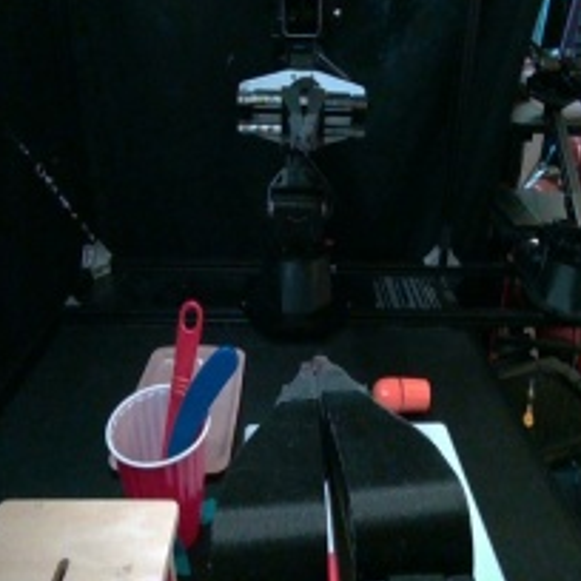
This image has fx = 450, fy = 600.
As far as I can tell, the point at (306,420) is 0.11 m from the camera.
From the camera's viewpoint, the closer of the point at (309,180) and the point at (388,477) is the point at (388,477).
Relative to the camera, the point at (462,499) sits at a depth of 0.07 m.
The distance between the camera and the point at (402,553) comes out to 0.07 m.
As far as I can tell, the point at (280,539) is 0.07 m from the camera.
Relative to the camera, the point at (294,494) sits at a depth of 0.08 m.
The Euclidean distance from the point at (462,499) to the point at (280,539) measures 0.03 m.
